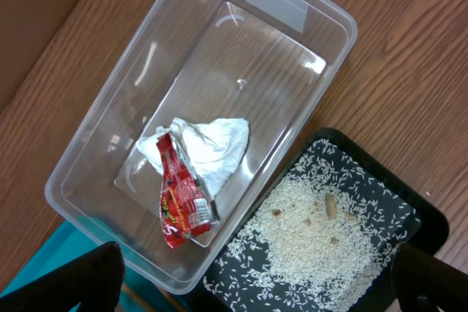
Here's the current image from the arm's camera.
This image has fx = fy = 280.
lateral offset of the white tissue at (x=213, y=141) from the gripper fingers?
left 2.2 in
Is it a move to the right to line the TCP up with the crinkled red snack wrapper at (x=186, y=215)?
nope
depth of the white tissue at (x=213, y=141)
13.7 in
Along the tool's pointing axis, how far past the tip is the crinkled red snack wrapper?
8.2 in
